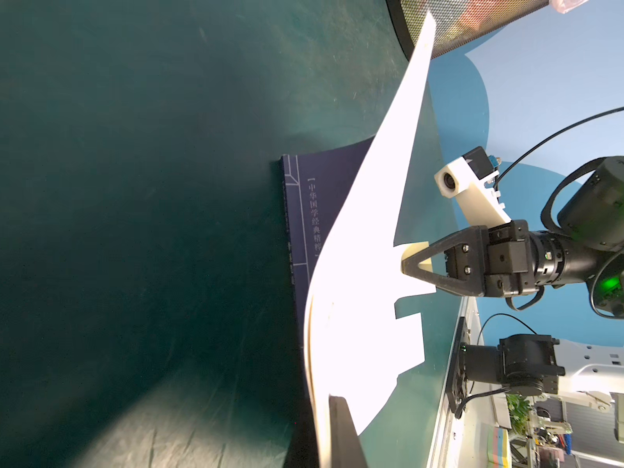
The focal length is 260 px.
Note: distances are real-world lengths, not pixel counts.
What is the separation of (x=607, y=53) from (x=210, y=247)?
28.20 inches

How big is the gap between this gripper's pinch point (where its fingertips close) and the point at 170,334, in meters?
0.07

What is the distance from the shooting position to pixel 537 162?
52.6cm

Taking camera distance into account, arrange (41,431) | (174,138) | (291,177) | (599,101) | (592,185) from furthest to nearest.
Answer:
(599,101) > (592,185) > (291,177) > (174,138) > (41,431)

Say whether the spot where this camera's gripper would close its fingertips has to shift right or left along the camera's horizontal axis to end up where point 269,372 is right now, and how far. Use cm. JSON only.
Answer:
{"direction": "left", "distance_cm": 3.0}

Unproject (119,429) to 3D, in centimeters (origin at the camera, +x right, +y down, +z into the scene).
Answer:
(-6.8, 6.5, 9.6)

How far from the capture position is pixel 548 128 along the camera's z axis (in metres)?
0.50

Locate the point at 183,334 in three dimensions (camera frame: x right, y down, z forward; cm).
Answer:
(-5.5, 4.1, 11.5)

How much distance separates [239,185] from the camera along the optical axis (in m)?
0.15

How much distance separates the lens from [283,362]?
15.4 cm

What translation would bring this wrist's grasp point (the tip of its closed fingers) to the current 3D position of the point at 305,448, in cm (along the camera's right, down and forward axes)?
(-0.8, -0.2, -2.8)

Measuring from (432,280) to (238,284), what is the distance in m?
0.21

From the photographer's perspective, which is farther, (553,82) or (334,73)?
(553,82)

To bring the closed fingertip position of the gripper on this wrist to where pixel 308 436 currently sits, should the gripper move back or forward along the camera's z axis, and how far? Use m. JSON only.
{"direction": "back", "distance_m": 0.024}

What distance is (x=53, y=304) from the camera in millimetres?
88

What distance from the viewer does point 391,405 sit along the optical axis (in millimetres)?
251

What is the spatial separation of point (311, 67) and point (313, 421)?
0.22 meters

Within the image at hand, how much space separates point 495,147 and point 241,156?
0.62m

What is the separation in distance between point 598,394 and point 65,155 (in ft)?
2.02

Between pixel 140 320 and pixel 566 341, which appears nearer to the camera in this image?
pixel 140 320

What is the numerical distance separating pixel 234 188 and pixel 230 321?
64mm

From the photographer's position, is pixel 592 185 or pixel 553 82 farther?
pixel 553 82

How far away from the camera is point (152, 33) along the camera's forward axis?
12.3cm

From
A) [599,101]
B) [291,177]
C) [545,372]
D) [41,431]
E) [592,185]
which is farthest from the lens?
[599,101]

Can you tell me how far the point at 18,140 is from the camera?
0.09 metres

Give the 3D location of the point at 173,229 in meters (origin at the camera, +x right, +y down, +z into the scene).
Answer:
(-0.059, -0.002, 0.118)

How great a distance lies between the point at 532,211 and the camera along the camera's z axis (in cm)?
55.6
